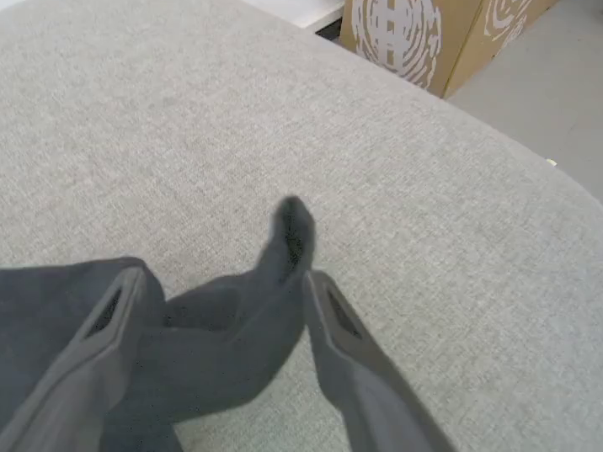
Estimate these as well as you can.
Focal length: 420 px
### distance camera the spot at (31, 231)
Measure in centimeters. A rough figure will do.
It's 19 cm away.

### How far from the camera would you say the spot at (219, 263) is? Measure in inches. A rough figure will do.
It's 7 in away.

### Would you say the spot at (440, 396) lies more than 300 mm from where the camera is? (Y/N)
N

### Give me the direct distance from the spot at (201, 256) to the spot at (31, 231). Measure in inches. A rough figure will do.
Straight line: 4 in.

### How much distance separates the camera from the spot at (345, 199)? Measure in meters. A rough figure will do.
Maybe 0.22 m.

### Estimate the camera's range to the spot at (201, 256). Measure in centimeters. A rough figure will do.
It's 19 cm away.

